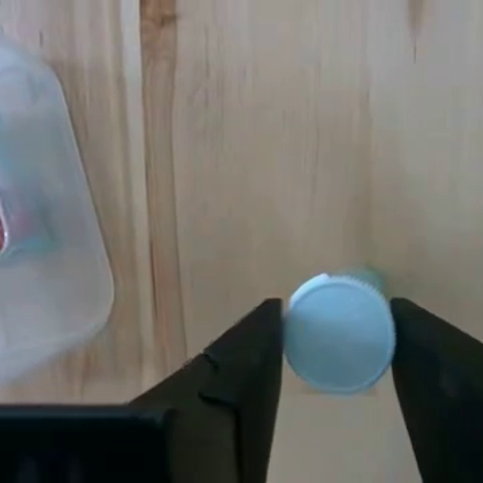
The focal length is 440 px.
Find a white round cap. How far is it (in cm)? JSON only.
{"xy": [340, 333], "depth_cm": 9.3}
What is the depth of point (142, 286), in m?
0.175
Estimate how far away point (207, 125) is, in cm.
16.8
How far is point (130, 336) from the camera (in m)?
0.177
